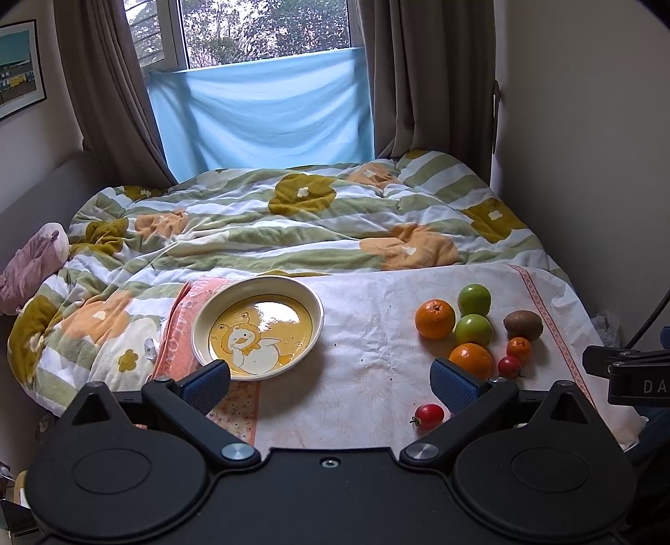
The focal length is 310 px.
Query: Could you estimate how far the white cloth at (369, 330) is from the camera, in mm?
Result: 456 mm
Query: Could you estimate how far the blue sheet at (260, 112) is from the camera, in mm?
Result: 1412 mm
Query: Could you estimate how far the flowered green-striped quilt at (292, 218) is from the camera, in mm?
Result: 1053 mm
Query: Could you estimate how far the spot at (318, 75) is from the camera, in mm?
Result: 1296 mm
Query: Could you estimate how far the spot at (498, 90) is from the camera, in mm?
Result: 1114 mm
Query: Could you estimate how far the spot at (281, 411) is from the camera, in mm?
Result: 371 mm
